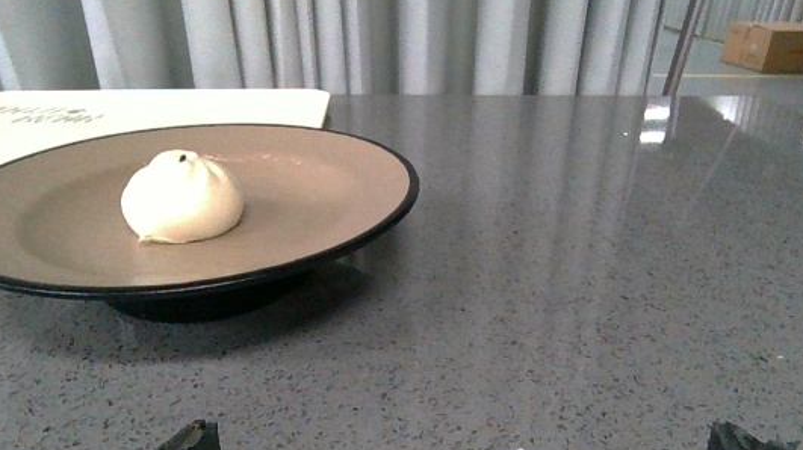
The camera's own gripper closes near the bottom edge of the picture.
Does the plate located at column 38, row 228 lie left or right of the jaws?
left

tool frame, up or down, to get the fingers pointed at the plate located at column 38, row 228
down

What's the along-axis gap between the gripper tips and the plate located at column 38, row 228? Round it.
roughly 0.20 m

